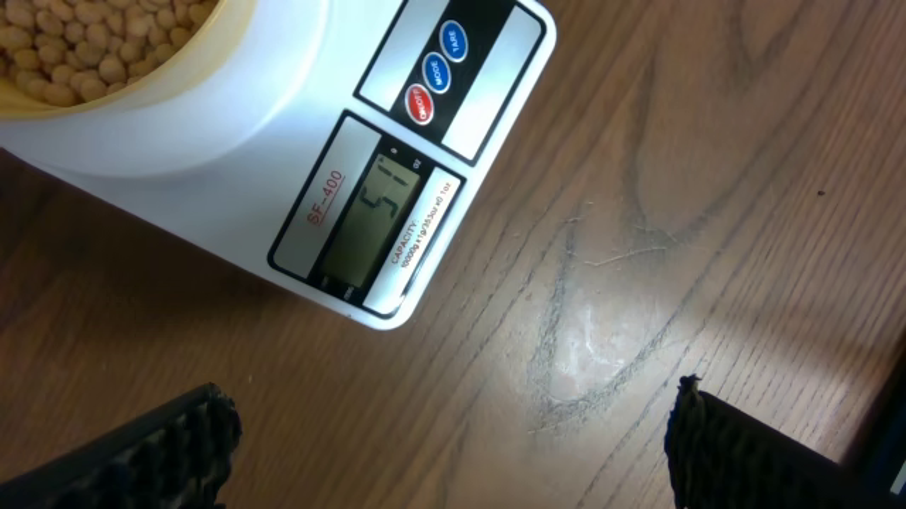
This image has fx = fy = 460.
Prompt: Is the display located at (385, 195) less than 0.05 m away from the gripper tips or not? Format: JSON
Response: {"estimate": false}

